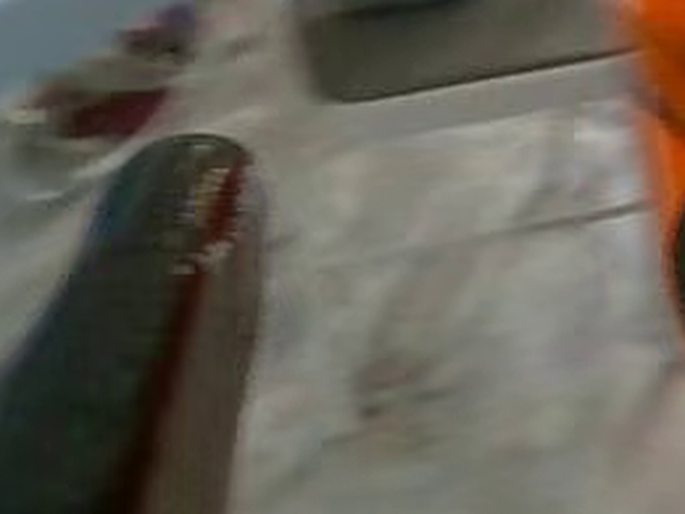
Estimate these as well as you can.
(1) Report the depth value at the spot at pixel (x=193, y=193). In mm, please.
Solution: 88 millimetres.
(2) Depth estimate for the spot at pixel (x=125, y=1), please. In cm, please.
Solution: 51.6 centimetres, roughly.
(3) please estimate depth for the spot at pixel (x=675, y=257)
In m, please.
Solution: Somewhere near 0.103 metres.
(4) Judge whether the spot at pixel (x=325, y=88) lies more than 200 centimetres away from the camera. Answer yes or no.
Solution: No.
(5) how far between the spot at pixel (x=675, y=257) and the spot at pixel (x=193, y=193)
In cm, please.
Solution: Close to 4.7 centimetres.
